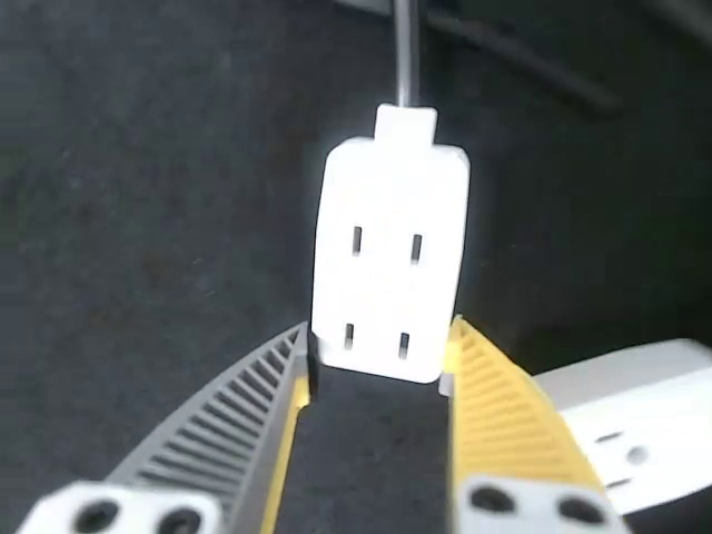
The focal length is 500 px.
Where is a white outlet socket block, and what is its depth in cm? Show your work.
Position in the image: (389, 246)
Edges: (373, 374), (404, 108)
Apparent size = sqrt((404 - 373)^2 + (374 - 108)^2) = 268 px
Actual size: about 5.7 cm
Depth = focal length * actual size / apparent size = 500 * 5.7 / 268 = 10.6 cm
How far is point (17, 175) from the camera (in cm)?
12.1
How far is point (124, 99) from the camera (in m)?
0.114
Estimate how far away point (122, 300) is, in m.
0.129
